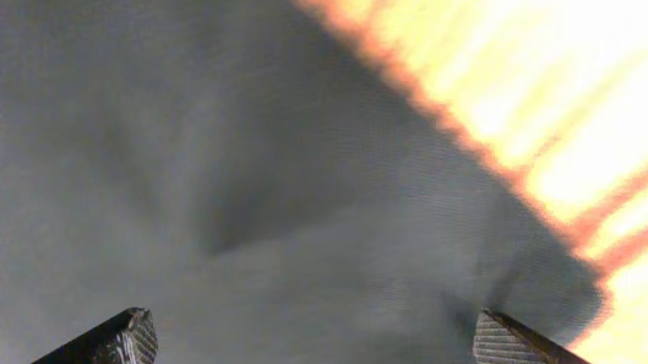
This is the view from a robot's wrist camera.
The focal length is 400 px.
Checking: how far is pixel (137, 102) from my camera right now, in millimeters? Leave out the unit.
90
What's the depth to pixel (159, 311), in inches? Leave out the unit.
5.0
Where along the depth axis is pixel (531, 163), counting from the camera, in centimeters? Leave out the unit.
8.8
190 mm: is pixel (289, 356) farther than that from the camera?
No
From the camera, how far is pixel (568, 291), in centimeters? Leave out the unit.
10.5
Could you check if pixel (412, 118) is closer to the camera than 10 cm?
Yes
